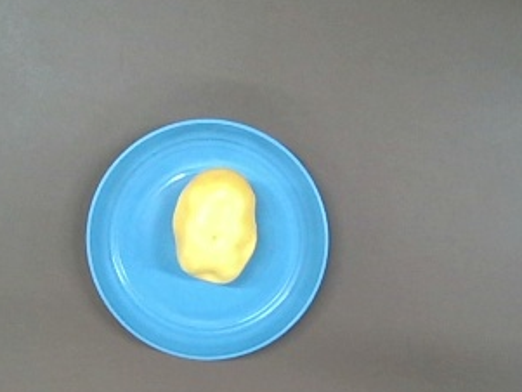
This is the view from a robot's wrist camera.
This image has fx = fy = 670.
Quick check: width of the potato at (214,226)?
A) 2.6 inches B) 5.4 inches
A
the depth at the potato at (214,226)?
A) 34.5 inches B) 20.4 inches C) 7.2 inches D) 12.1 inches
B
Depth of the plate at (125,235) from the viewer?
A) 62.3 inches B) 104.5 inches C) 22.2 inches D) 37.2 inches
C
